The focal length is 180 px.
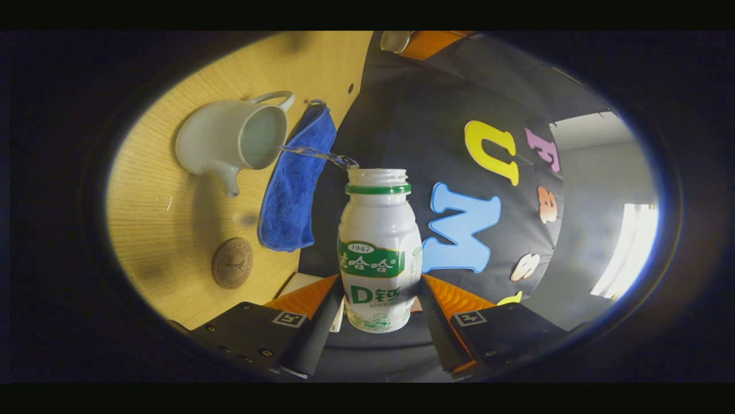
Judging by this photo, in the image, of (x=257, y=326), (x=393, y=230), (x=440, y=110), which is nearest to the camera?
(x=257, y=326)

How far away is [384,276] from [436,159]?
514mm

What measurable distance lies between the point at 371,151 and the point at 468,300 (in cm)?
50.7

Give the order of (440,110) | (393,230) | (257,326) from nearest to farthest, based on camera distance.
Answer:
(257,326) → (393,230) → (440,110)

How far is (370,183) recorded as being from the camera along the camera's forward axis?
0.319 feet

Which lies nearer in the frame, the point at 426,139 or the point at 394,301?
the point at 394,301

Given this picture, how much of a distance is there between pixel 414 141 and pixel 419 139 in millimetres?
22

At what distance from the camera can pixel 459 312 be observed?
7.6cm

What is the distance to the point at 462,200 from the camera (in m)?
0.505

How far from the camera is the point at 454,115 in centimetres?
46.2

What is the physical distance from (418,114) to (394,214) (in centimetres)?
58.2

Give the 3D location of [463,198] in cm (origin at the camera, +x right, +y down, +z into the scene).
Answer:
(31.3, -8.3, 50.4)

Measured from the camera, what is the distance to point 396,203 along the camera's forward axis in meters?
0.101

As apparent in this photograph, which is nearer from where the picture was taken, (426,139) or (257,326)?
(257,326)

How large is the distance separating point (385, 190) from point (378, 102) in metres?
0.595

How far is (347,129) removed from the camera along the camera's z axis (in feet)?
1.593

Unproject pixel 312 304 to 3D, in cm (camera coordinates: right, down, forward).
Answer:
(-3.5, 6.0, 9.3)

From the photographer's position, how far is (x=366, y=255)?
3.97 inches

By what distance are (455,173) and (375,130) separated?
30.5cm

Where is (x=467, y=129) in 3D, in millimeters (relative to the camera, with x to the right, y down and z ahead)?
(371, -386, 470)

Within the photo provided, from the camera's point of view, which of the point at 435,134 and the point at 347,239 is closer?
the point at 347,239

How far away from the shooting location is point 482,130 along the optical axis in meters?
0.461

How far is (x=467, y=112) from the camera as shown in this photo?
44.8 centimetres
